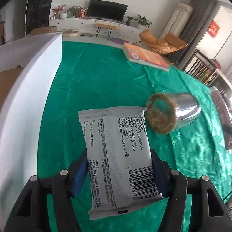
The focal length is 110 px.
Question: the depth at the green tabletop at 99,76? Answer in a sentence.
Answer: The depth of the green tabletop at 99,76 is 29.8 centimeters.

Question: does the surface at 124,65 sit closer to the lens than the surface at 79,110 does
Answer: no

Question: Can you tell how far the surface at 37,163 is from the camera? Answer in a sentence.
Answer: From where the picture was taken, the surface at 37,163 is about 14.5 centimeters away.

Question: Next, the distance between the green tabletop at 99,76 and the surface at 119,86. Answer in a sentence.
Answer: The Euclidean distance from the green tabletop at 99,76 to the surface at 119,86 measures 6.5 centimeters.

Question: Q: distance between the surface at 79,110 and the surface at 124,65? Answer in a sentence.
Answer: The distance from the surface at 79,110 to the surface at 124,65 is 25.7 centimeters.

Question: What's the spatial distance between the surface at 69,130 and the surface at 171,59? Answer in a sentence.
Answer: The estimated distance from the surface at 171,59 to the surface at 69,130 is 287.1 centimeters.

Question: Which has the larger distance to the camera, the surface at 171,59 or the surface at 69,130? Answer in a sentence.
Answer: Measured from the camera, the farther of the surface at 171,59 and the surface at 69,130 is the surface at 171,59.

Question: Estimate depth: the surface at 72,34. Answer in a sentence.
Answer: The surface at 72,34 sits 176.8 centimeters from the camera.

